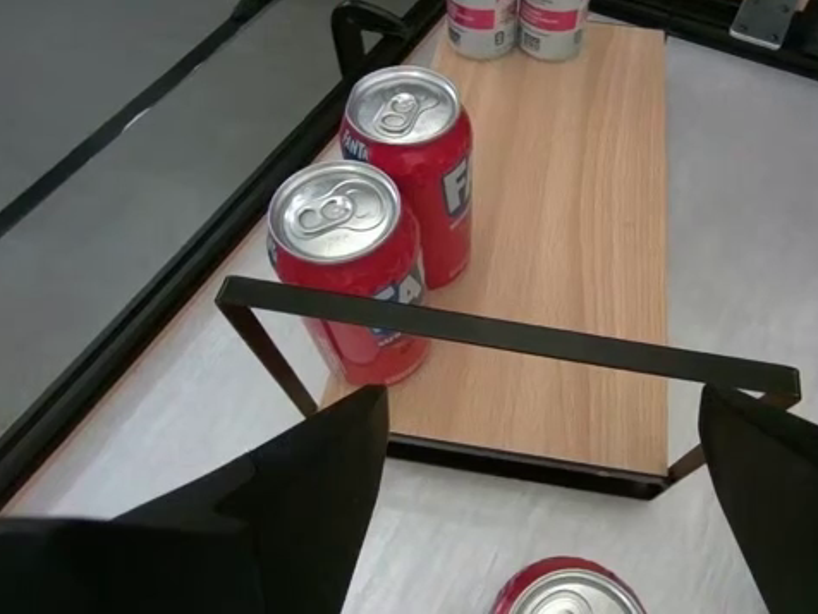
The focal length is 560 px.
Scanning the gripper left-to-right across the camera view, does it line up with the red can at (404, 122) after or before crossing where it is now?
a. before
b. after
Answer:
a. before
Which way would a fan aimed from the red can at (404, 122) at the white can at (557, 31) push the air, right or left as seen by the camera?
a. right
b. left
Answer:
a. right
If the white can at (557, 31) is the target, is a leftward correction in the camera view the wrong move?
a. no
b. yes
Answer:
b. yes
